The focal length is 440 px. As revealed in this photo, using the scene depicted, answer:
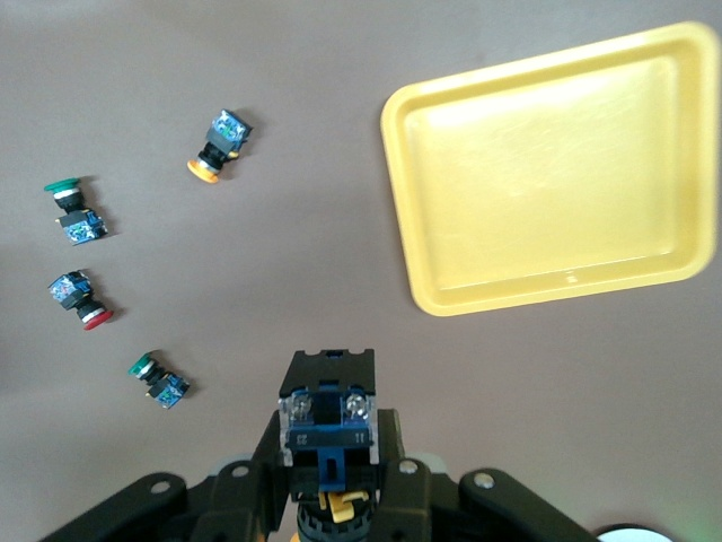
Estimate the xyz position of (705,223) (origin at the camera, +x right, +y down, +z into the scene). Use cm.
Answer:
(36.8, -5.4, 46.5)

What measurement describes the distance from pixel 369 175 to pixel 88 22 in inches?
14.29

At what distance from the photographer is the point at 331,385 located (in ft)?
0.45

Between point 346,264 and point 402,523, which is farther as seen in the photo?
point 346,264

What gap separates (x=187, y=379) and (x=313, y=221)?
0.30m

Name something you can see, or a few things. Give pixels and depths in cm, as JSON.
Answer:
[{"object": "yellow button", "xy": [218, 145], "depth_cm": 49.1}, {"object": "red button", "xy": [80, 302], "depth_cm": 57.2}]

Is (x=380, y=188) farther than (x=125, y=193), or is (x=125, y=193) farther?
(x=125, y=193)

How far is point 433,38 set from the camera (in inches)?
18.19

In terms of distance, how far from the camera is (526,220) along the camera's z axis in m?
0.51

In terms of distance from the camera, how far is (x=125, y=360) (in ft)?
2.04

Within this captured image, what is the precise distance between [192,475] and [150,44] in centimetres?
60.3

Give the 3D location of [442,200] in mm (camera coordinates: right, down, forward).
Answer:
(93, -85, 512)

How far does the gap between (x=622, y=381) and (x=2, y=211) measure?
83.8cm

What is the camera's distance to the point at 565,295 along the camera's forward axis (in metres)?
0.51

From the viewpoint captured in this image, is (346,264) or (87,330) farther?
(87,330)

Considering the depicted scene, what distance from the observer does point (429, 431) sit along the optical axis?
606 millimetres

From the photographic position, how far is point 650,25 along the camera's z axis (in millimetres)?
438

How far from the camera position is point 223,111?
482 mm
